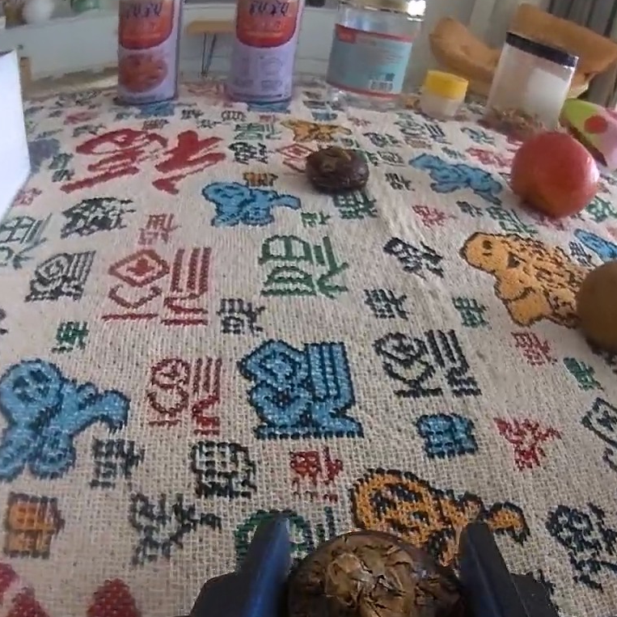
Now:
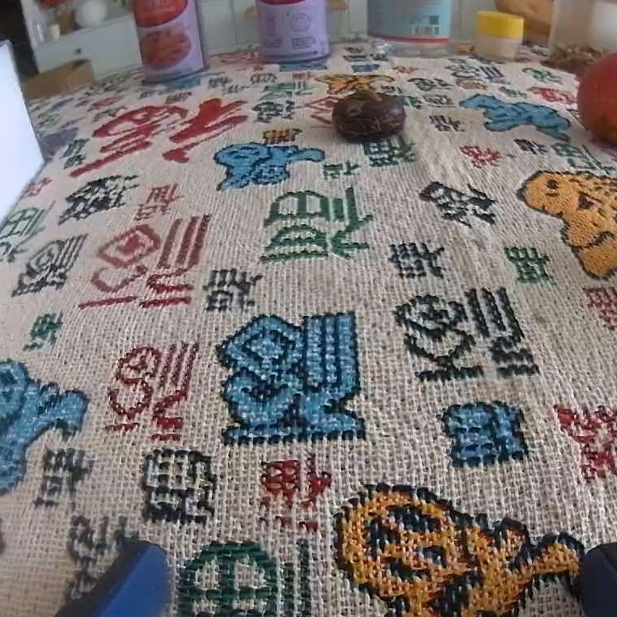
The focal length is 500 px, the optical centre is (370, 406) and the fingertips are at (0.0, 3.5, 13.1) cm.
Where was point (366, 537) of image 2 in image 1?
[373, 505]
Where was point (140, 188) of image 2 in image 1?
[137, 214]
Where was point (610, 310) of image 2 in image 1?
[531, 350]
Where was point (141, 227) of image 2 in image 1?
[147, 251]
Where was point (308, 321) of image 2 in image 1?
[308, 347]
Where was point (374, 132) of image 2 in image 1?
[343, 187]
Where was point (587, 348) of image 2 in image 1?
[515, 378]
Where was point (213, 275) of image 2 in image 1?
[222, 303]
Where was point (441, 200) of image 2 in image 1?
[401, 255]
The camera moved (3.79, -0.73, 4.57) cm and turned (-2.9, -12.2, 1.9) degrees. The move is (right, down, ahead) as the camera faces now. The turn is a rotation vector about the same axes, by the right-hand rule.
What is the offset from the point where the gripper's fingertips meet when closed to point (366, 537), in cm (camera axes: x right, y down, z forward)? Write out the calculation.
Match in image 1: (373, 505)
Lens distortion: small
With the camera's turn undone = (373, 505) rotated by (2.9, 12.2, -1.9) degrees = (484, 479)
Parallax in x = 484 - 366 = 118 px
Pixels from centre = 484 - 370 = 114 px
Depth = (focal length · move right - pixels from centre · move ahead) / parallax = (500 · 3.79 - 114 · 4.57) / 118 = (1895 - 520.98) / 118 = 1374.02 / 118 = 11.6 cm
Right of the camera = (x - centre x) · depth / focal length = (366 - 370) · 11.6 / 500 = -0.1 cm
Down from the camera = (y - centre y) · depth / focal length = (537 - 406) · 11.6 / 500 = 3.0 cm
Offset = (right, down, depth) - fingertips = (-0.1, 3.0, 11.6) - (0.0, 3.5, 13.1) = (-0.1, -0.5, -1.5) cm
Would closing now pinch that exact spot? yes
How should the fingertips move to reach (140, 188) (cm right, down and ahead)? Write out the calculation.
Match in image 1: (137, 214)
Lens distortion: noticeable, but triangulation still works here
With the camera's turn undone = (137, 214) rotated by (2.9, 12.2, -1.9) degrees = (247, 205)
Parallax in x = 247 - 140 = 107 px
Pixels from centre = 247 - 370 = -123 px
Depth = (focal length · move right - pixels from centre · move ahead) / parallax = (500 · 3.79 - (-123) · 4.57) / 107 = (1895 - (-562.11)) / 107 = 2457.11 / 107 = 23.0 cm
Right of the camera ≈ -12.3 cm
Down from the camera ≈ -11.7 cm
Offset = (right, down, depth) - fingertips = (-12.3, -11.7, 23.0) - (0.0, 3.5, 13.1) = (-12.3, -15.2, 9.9) cm
Would closing now pinch that exact spot? no
